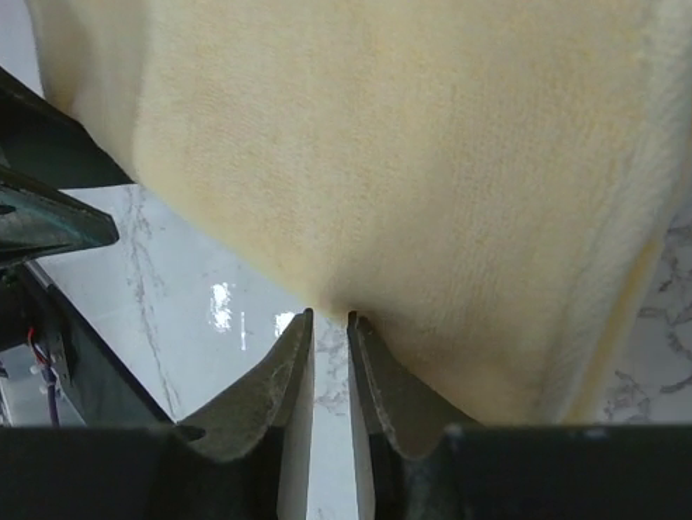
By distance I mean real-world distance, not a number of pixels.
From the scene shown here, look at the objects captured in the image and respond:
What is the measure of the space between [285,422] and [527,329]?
0.059m

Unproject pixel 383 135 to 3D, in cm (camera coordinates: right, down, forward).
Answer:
(0.9, -2.9, 12.9)

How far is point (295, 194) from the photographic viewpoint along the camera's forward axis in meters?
0.157

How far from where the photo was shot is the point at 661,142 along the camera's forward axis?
0.087m

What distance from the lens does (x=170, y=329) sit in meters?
0.290

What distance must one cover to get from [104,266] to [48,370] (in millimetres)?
276

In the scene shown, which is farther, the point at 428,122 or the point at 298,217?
the point at 298,217

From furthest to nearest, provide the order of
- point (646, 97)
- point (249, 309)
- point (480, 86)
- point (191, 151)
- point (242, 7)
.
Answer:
point (249, 309) > point (191, 151) > point (242, 7) > point (480, 86) > point (646, 97)

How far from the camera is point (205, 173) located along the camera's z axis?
0.592ft

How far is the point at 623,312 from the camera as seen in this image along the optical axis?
0.106 m

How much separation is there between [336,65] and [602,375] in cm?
9.2

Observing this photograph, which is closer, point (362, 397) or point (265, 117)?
point (362, 397)

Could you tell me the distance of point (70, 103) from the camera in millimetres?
226

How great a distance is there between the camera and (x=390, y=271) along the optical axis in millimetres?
137

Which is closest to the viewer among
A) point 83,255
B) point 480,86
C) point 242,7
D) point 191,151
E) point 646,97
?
point 646,97

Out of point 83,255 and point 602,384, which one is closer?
point 602,384

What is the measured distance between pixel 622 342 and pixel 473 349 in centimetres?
3.1

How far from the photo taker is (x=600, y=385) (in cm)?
11.4

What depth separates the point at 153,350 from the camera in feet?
1.041

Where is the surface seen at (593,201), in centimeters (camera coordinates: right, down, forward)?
(4.3, -1.0, 9.7)

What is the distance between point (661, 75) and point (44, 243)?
20.5 centimetres

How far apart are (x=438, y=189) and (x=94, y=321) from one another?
0.343 m

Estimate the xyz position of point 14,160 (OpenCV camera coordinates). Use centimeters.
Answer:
(-14.3, -4.3, 23.2)
